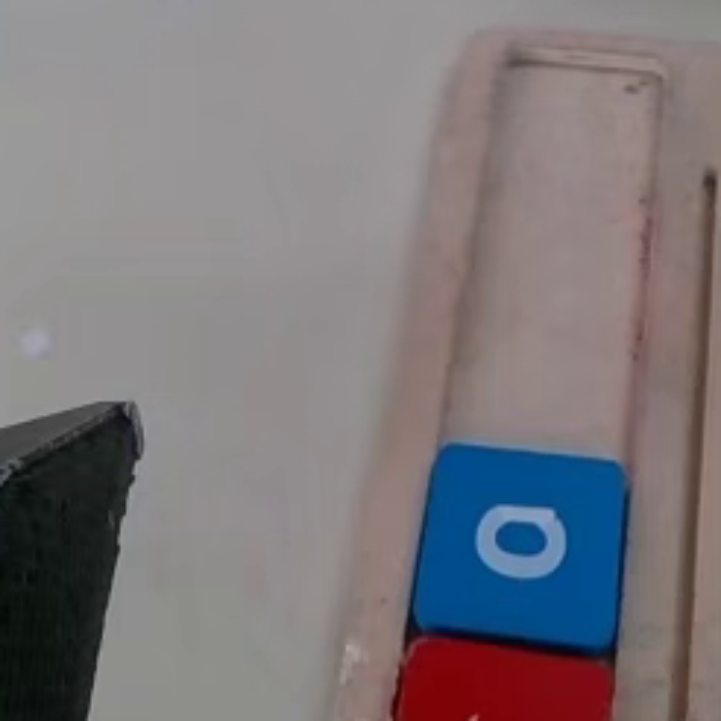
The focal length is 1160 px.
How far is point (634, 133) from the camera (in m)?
0.229
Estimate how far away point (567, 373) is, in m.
0.204
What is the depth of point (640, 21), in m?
0.244
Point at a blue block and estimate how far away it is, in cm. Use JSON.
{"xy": [526, 526], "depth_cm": 18.3}
